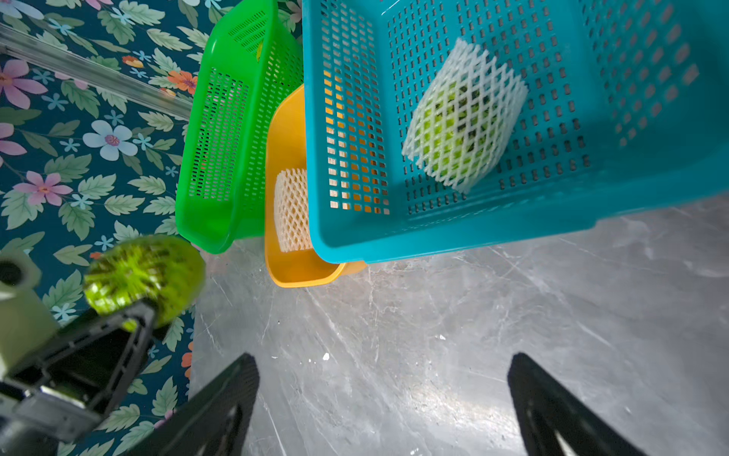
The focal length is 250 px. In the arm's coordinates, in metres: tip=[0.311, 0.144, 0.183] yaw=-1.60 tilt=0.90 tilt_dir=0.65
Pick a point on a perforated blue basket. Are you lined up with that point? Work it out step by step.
Perforated blue basket: at (619, 144)
Where the gripper would land if it went straight down: (498, 315)
Error right in the image ≈ 0.094 m
Error up in the image ≈ 0.118 m
Image right, in the arm's axes = (cos(yaw), sin(yaw)) = (cos(-1.60), sin(-1.60)) = (-0.029, -1.000)
Image up, in the arm's axes = (-sin(yaw), cos(yaw)) = (1.000, -0.029)
Move = error right · image right + error up · image up = 0.094 · (-0.029, -1.000) + 0.118 · (1.000, -0.029) = (0.115, -0.097) m
New position = tip + move = (0.311, 0.144) + (0.115, -0.097) = (0.426, 0.047) m
Length of the move = √(0.115² + (-0.097)²) = 0.150 m
Lined up (within 0.02 m)? 0.150 ≥ 0.02, so no
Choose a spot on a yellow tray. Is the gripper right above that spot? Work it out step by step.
Yellow tray: at (297, 269)
Where the gripper would land if it went straight down: (498, 315)
Error right in the image ≈ -0.246 m
Error up in the image ≈ 0.039 m
Image right, in the arm's axes = (cos(yaw), sin(yaw)) = (cos(-1.60), sin(-1.60)) = (-0.029, -1.000)
Image up, in the arm's axes = (-sin(yaw), cos(yaw)) = (1.000, -0.029)
Move = error right · image right + error up · image up = -0.246 · (-0.029, -1.000) + 0.039 · (1.000, -0.029) = (0.046, 0.245) m
New position = tip + move = (0.311, 0.144) + (0.046, 0.245) = (0.357, 0.389) m
Length of the move = √(0.046² + 0.245²) = 0.249 m
Lined up (within 0.02 m)? 0.249 ≥ 0.02, so no
